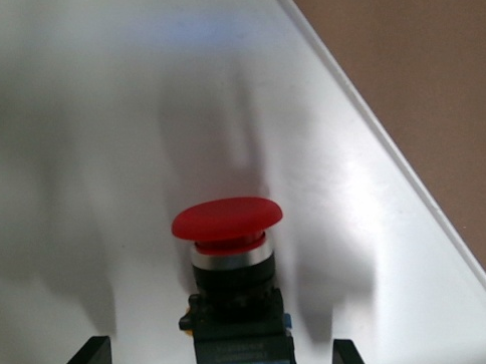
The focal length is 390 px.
The drawer near (79, 106) is located 4.6 in from the end effector's fingertips.
